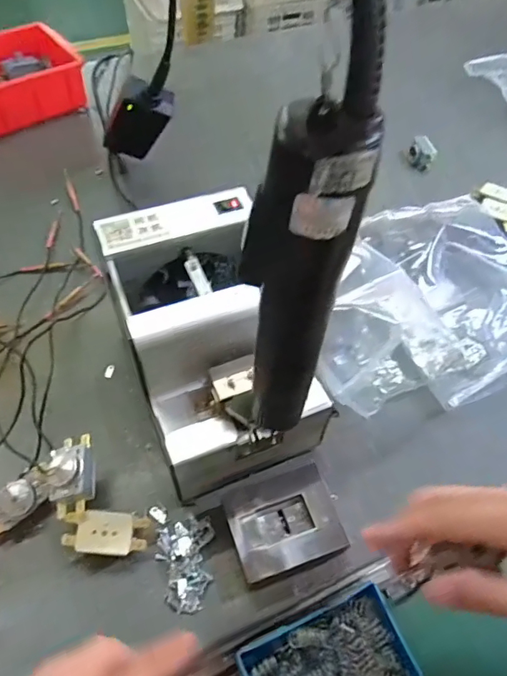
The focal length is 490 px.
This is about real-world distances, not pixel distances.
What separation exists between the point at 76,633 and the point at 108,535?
7.3cm

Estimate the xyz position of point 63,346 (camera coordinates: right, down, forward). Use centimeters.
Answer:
(-18.8, 0.8, 48.4)

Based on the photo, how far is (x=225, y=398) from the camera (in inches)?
13.17

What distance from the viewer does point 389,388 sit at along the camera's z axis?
1.500 ft

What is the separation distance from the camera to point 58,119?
68.3cm

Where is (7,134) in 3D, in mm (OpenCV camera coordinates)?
(-328, -271, 652)

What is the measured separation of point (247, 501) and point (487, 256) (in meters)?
0.364

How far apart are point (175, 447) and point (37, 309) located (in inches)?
9.83

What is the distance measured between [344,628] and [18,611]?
9.29 inches

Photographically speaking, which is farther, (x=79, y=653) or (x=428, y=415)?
(x=428, y=415)

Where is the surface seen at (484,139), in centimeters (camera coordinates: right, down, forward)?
(30.6, -26.3, 64.7)

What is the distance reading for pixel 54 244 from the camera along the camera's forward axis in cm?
54.0

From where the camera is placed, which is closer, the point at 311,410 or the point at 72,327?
the point at 311,410

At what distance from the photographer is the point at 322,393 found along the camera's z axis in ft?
1.188

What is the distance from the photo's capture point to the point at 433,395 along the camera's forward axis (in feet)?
1.475

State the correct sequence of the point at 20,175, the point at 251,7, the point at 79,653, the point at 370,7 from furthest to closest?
1. the point at 251,7
2. the point at 20,175
3. the point at 79,653
4. the point at 370,7

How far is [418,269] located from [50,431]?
0.399m

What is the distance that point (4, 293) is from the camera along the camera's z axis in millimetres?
513

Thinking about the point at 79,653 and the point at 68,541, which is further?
the point at 68,541

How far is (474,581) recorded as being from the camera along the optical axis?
0.260m

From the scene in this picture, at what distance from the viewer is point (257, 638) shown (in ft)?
1.155

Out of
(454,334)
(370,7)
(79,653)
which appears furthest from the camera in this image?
(454,334)

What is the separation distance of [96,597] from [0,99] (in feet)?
1.933
